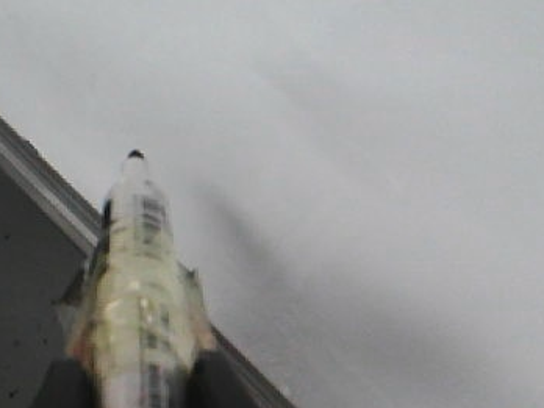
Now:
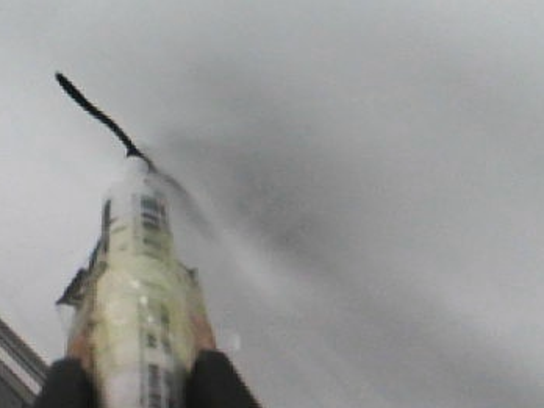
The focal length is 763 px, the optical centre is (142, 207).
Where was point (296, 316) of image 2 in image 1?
[375, 175]
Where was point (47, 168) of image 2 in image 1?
[169, 73]
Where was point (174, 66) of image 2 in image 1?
out of view
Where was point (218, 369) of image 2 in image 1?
on the gripper
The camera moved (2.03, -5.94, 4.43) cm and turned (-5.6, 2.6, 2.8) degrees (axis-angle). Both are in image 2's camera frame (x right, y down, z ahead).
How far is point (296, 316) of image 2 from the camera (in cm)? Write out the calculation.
Same point in image 1: (375, 175)
Lens distortion: small
With the camera's turn undone = (375, 175) rotated by (5.6, -2.6, -2.8) degrees = (336, 90)
Shift in y = 90 - 316 = -226 px
Pixels from centre = 90 - 207 = -117 px
Depth = (focal length × move down - pixels from centre × move ahead) / shift = (763 × (-5.94) - (-117) × 4.43) / (-226) = (-4532.22 - (-518.31)) / (-226) = -4013.91 / (-226) = 17.8 cm
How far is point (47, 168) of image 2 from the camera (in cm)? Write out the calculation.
Same point in image 1: (169, 73)
Lens distortion: small
With the camera's turn undone = (169, 73) rotated by (5.6, -2.6, -2.8) degrees = (126, -6)
Shift in y = -6 - 168 = -174 px
Pixels from centre = -6 - 207 = -213 px
Depth = (focal length × move down - pixels from centre × move ahead) / shift = (763 × (-5.94) - (-213) × 4.43) / (-174) = (-4532.22 - (-943.59)) / (-174) = -3588.63 / (-174) = 20.6 cm
